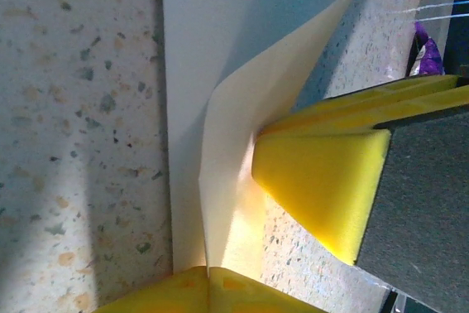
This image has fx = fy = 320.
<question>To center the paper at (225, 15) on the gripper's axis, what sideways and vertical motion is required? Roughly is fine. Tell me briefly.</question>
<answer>It's 4 millimeters right and 70 millimeters up.</answer>
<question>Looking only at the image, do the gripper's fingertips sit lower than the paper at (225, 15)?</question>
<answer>Yes.</answer>
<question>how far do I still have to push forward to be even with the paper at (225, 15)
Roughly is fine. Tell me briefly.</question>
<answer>28 millimeters or so.</answer>
